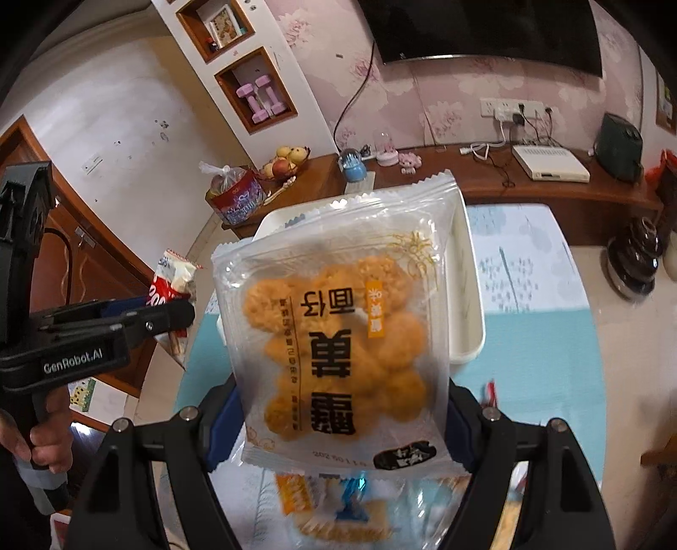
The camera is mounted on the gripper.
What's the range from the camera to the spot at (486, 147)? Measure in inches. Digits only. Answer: 36.3
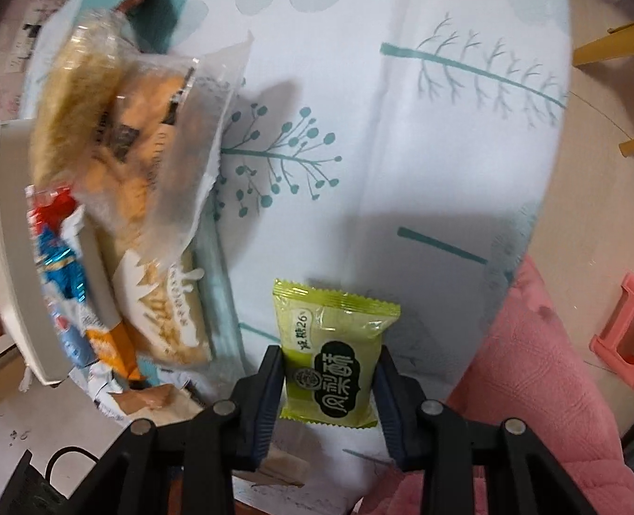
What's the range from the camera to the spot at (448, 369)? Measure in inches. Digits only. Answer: 5.5
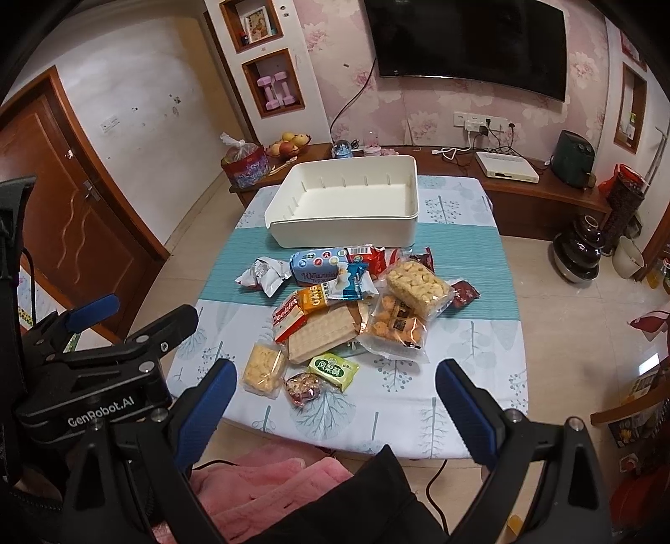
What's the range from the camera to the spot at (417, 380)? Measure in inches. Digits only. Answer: 13.7
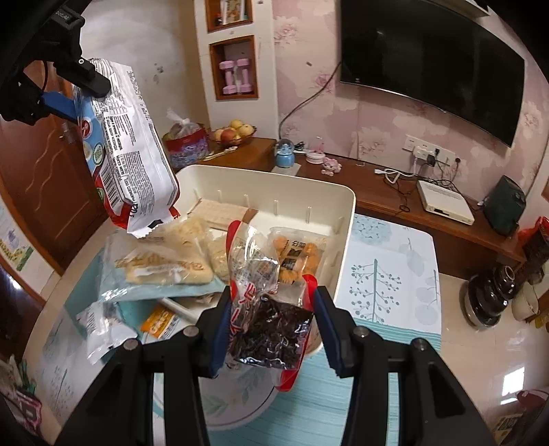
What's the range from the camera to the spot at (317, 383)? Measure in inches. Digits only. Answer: 7.7
